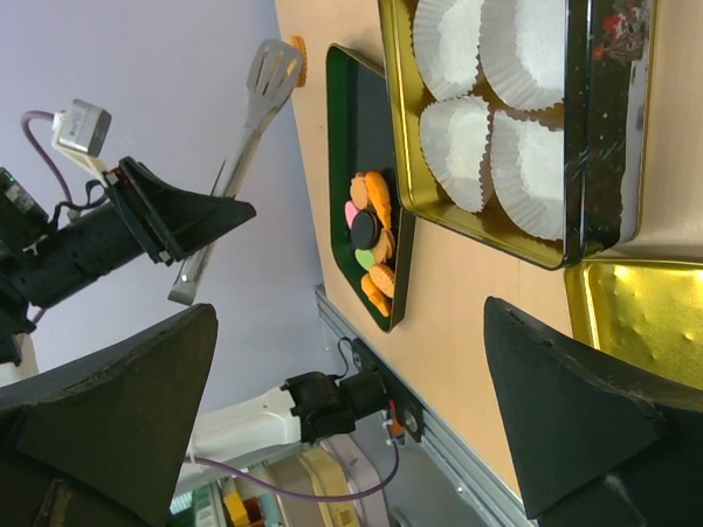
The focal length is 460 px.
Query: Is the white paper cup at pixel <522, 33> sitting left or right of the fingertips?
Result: right
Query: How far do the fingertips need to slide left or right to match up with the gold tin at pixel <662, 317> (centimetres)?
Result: 16.8 to the right
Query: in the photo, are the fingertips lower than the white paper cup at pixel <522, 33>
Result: yes
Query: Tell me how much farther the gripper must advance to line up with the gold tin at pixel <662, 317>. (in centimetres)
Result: 5.0
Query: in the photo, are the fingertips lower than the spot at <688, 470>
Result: no
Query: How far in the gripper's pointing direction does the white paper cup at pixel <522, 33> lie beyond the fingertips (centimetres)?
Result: 19.0
